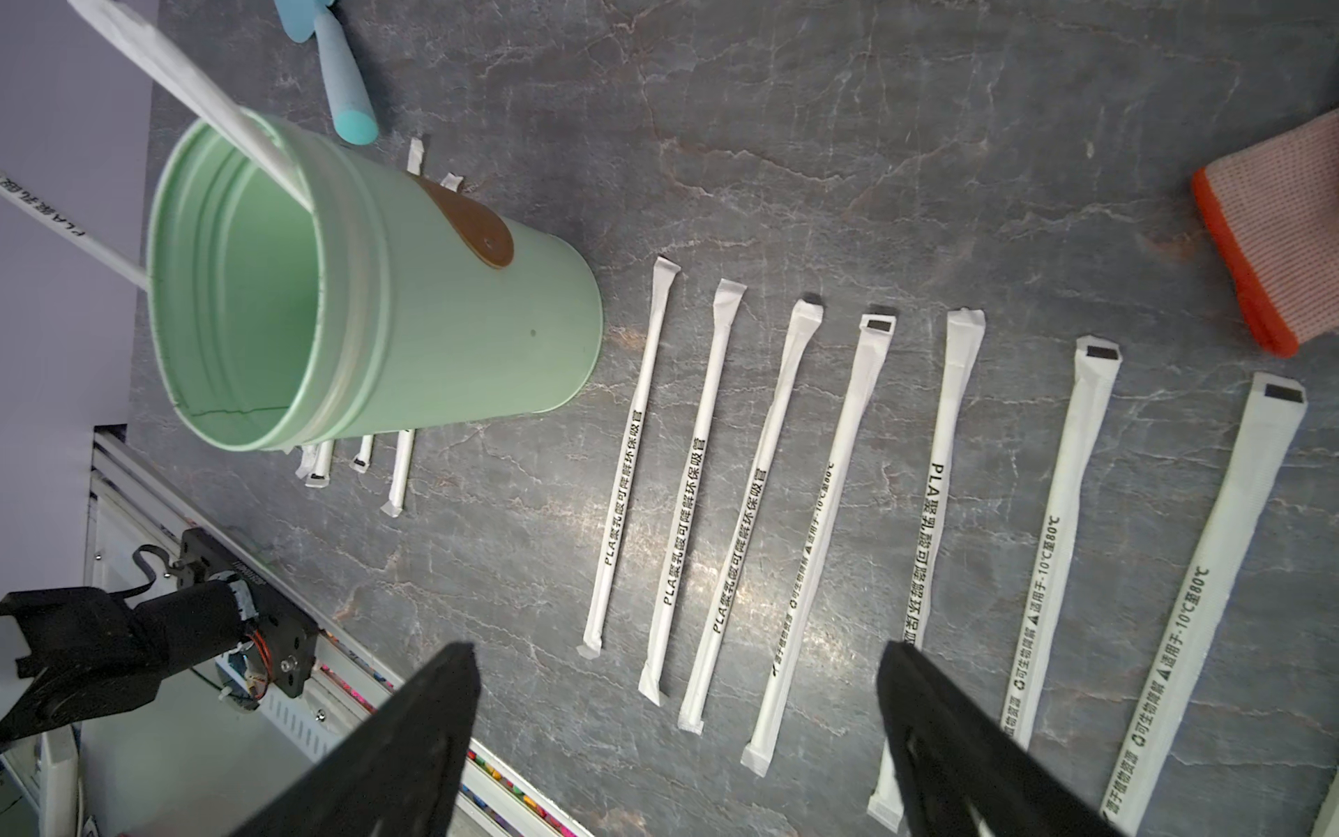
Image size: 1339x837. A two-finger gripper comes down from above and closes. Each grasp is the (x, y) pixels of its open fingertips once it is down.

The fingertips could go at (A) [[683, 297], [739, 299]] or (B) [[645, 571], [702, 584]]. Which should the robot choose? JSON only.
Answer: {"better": "B", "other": "slips"}

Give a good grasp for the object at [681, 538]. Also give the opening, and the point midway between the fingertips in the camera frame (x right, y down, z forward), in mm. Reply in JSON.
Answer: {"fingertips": [[658, 493], [716, 513]], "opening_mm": 35, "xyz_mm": [8, 50, 262]}

